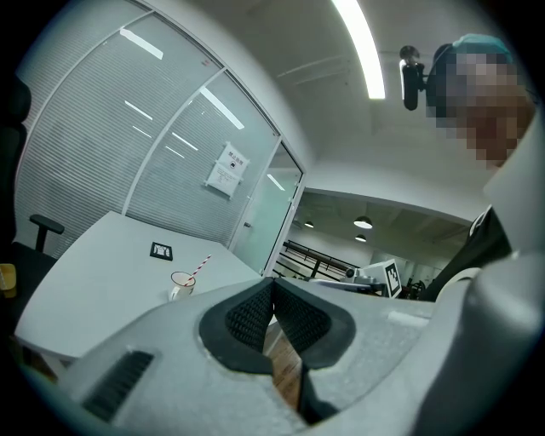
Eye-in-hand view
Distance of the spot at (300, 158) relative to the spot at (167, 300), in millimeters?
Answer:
~2446 mm
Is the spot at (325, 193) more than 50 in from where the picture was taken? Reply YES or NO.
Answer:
YES
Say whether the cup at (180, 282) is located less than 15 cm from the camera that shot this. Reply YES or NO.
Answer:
NO
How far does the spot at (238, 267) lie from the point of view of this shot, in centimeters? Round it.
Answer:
~86 cm
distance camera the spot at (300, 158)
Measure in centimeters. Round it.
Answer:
~219 cm
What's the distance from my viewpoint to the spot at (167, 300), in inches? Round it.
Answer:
~12 in
